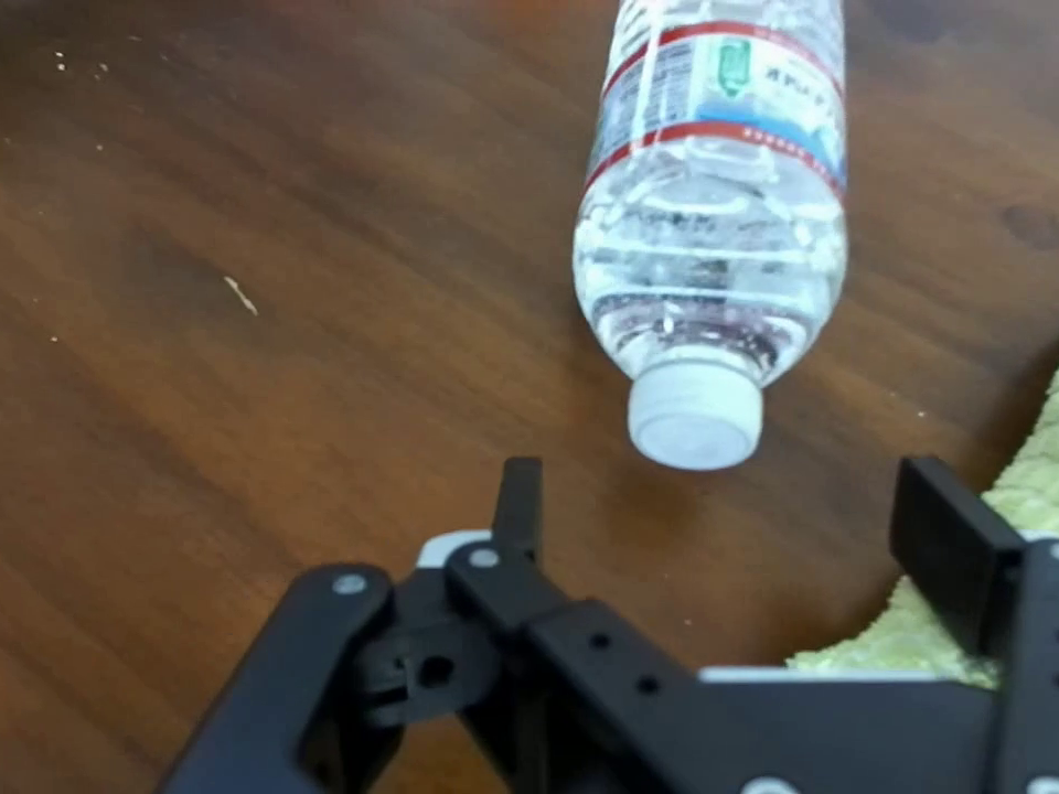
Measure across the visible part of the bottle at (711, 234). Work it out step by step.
Physical size: about 5.7 cm
Endpoints: (575, 234), (845, 234)
Size in the image = 845 - 575 = 270 px
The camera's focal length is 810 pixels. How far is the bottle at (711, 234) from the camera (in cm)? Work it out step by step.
Depth = focal length * physical size / size in the image = 810 * 5.7 / 270 = 17.1 cm
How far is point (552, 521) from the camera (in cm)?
19.4
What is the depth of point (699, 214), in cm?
16.6
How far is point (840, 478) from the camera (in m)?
0.206
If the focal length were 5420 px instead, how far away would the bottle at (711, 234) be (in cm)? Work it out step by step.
Depth = focal length * physical size / size in the image = 5420 * 5.7 / 270 = 114.4 cm
